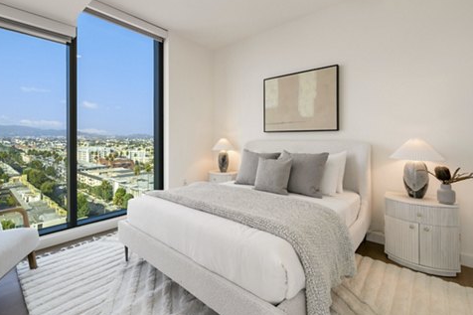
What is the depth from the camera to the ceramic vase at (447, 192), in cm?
215.4
